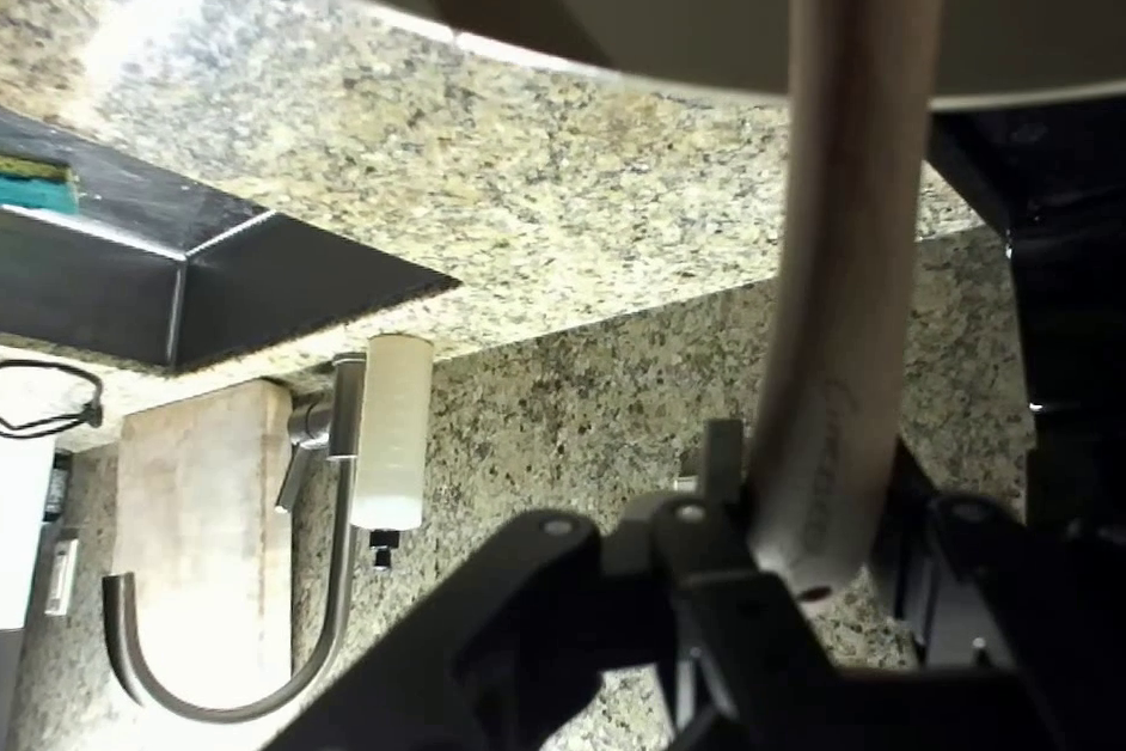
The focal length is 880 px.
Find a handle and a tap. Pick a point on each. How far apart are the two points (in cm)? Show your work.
Handle: pixel (862, 234), depth ≈ 13.2 cm
Tap: pixel (348, 409), depth ≈ 86.1 cm
Offset across the image ≈ 32.3 cm
Depth offset = 86.1 - 13.2 = 72.9 cm
Distance = sqrt(offset across the image^2 + depth offset^2) = sqrt(32.3^2 + 72.9^2) = 79.7 cm
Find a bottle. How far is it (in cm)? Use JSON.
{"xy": [393, 432], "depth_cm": 82.0}
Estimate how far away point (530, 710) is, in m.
0.117
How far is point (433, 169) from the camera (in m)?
0.516
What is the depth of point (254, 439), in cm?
98.6
